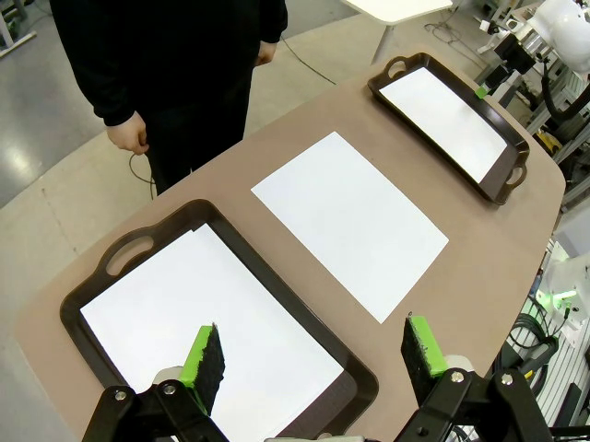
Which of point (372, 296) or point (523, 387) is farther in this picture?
point (372, 296)

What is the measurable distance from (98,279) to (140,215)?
120 mm

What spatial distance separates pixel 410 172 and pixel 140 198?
4.145ft

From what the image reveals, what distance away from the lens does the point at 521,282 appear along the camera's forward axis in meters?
0.571

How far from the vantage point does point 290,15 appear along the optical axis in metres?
2.172

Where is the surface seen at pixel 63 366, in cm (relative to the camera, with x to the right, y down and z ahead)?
(-34.7, 18.9, 37.3)

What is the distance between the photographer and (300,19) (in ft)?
7.106

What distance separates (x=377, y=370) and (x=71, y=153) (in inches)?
70.16

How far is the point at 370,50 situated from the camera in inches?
86.47

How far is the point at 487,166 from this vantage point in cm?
66.1

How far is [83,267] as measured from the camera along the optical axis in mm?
431

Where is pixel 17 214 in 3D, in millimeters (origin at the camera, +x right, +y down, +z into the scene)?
(-1458, -124, 1271)

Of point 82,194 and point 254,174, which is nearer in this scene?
point 254,174

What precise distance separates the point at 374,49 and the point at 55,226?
2.418 meters

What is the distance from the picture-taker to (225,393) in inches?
16.10

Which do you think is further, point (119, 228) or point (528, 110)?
point (528, 110)

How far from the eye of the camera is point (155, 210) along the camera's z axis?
0.486 metres
